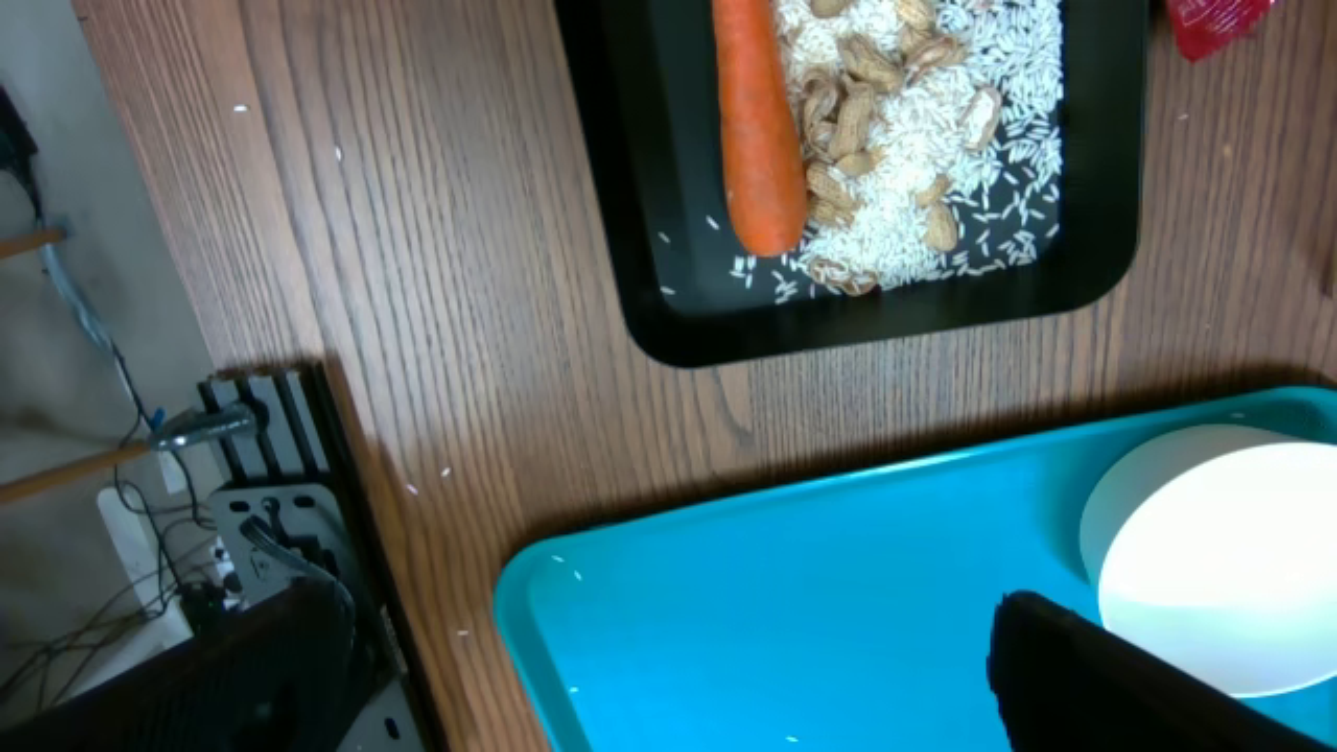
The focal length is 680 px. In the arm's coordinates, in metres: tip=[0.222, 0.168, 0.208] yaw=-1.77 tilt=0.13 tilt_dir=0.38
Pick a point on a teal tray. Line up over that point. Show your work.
Teal tray: at (763, 619)
Where the gripper would land: (705, 288)
Offset right in the image ≈ 0.034 m
Offset up in the image ≈ -0.174 m
Image right, in the arm's axes = (cos(yaw), sin(yaw)) = (cos(-1.77), sin(-1.77)) = (-0.198, -0.980)
Image up, in the arm's axes = (-sin(yaw), cos(yaw)) = (0.980, -0.198)
Move = offset right × image right + offset up × image up = 0.034 × (-0.198, -0.980) + (-0.174) × (0.980, -0.198) = (-0.177, 0.001) m
New position = tip + move = (0.222, 0.168) + (-0.177, 0.001) = (0.045, 0.169) m
Distance to move = √((-0.177)² + 0.001²) = 0.177 m
Lined up already (within 0.02 m)? 0.177 ≥ 0.02, so no
